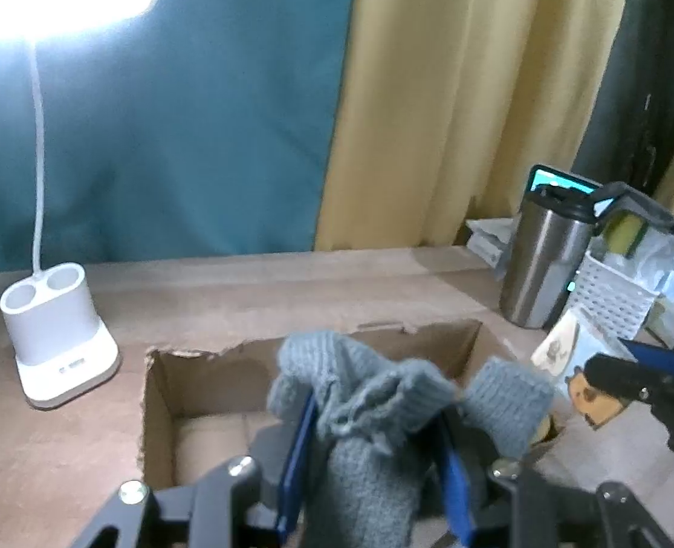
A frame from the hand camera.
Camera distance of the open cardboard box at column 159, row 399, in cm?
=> 21.5cm
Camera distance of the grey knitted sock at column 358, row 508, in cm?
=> 8.5cm
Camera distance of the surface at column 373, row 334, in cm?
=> 26.2cm
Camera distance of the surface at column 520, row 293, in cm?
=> 39.7cm
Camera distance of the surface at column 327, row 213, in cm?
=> 48.8cm
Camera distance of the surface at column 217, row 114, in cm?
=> 37.2cm
